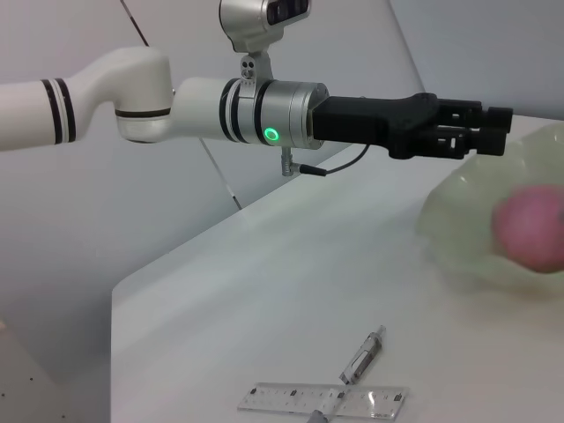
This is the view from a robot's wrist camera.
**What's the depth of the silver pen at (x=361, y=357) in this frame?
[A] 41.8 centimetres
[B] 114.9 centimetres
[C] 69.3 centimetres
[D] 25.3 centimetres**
[A] 41.8 centimetres

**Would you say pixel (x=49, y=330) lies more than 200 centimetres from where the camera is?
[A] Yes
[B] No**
[B] No

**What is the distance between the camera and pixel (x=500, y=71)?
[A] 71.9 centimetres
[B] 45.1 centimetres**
[A] 71.9 centimetres

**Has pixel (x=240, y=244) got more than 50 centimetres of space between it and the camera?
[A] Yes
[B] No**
[A] Yes

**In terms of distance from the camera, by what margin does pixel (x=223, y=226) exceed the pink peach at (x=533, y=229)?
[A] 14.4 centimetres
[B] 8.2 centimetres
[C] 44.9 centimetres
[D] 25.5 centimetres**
[C] 44.9 centimetres

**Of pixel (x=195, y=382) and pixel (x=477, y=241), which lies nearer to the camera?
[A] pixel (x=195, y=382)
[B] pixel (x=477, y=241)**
[B] pixel (x=477, y=241)

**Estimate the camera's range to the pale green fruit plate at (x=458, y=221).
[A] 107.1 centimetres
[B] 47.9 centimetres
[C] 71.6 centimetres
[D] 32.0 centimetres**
[B] 47.9 centimetres

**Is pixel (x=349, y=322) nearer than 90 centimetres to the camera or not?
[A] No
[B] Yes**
[B] Yes

